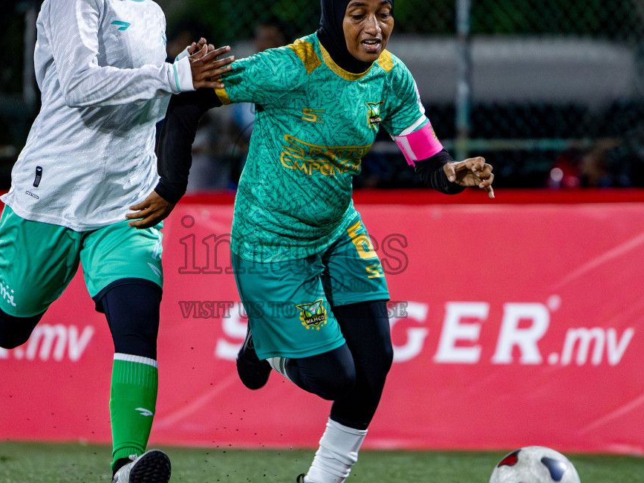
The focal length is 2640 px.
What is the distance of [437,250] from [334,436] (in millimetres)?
5112

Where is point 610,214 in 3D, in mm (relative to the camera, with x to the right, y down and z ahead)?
(1620, -152, 14846)

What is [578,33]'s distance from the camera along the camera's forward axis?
1864cm

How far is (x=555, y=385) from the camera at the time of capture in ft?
47.6

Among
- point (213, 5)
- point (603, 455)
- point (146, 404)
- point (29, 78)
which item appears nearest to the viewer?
point (146, 404)

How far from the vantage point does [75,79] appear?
9.35 meters

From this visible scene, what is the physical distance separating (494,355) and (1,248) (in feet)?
16.7

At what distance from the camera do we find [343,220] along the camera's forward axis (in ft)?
32.5

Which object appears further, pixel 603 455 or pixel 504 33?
pixel 504 33

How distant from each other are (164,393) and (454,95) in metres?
4.92

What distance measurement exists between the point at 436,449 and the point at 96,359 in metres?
2.04

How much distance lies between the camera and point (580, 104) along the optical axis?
57.3 feet

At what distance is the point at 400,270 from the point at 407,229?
0.84 ft

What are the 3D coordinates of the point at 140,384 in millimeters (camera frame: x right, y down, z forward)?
(-641, 504, 9314)

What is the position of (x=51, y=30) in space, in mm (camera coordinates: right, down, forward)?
(-987, -771, 9628)

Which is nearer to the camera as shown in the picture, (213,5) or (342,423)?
(342,423)

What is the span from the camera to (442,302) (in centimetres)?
1491

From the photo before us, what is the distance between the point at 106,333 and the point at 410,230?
1.86 meters

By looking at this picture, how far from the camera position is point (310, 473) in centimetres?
1004

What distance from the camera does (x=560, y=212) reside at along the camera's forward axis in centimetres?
1492

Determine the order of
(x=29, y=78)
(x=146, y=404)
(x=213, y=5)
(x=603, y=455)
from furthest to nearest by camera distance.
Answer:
(x=213, y=5)
(x=29, y=78)
(x=603, y=455)
(x=146, y=404)

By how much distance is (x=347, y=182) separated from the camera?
9.66 m

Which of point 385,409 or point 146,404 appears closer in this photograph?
point 146,404
